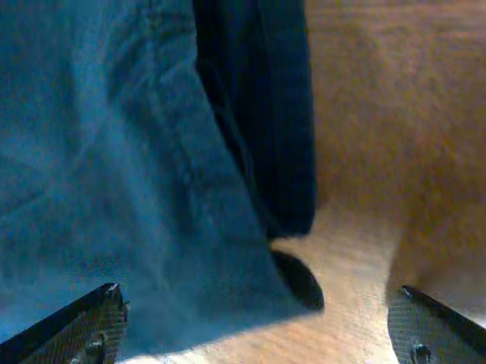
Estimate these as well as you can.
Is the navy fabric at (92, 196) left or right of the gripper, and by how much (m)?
0.065 meters to the left to line up with the navy fabric at (92, 196).
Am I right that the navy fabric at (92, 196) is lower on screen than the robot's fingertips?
No.
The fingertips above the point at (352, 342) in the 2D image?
Yes.
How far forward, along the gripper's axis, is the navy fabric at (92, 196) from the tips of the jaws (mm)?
Roughly 43 millimeters ahead of the tips.
